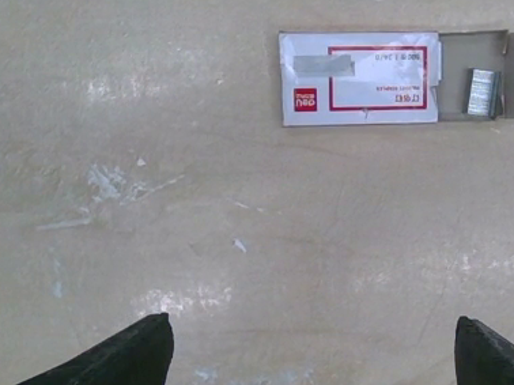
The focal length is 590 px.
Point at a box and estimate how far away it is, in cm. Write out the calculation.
Location: (366, 78)
Opposite edges: (402, 33), (403, 123)
Size in the image = √((403 - 402)² + (123 - 33)²) = 90 px
True size ≈ 3.8 cm
Depth = focal length · true size / size in the image = 590 · 3.8 / 90 = 24.9 cm
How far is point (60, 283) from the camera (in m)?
0.276
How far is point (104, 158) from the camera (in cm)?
26.4
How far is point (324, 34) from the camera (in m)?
0.247
